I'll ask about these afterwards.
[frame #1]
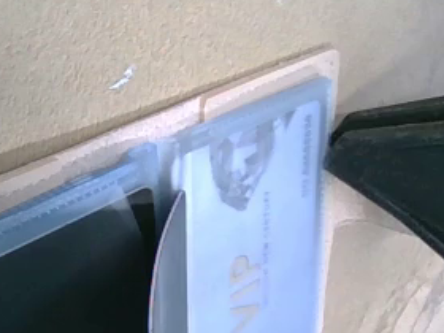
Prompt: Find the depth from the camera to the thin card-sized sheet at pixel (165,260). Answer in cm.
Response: 16.4cm

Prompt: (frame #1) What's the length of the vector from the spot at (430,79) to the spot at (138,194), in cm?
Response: 14.9cm

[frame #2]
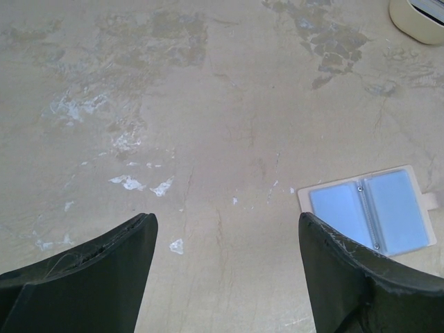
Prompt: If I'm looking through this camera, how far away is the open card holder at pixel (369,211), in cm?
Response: 35.3cm

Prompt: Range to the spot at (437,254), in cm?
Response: 34.9cm

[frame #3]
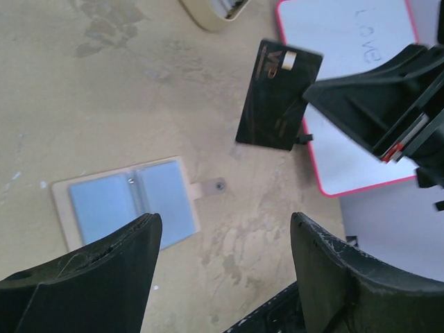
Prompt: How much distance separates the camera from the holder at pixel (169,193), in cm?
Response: 36.9cm

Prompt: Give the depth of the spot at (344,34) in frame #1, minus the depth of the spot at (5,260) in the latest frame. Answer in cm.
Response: -4.9cm

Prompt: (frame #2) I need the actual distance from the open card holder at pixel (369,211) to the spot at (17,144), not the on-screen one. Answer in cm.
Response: 42.8cm

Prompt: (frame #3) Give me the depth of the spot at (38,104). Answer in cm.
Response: 29.1cm

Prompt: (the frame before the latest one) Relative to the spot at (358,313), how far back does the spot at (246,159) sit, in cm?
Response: 29.5cm

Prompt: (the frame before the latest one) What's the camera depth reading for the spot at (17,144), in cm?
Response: 36.4cm

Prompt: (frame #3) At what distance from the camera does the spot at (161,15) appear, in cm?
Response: 41.0cm

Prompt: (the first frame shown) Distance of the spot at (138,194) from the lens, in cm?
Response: 15.3cm

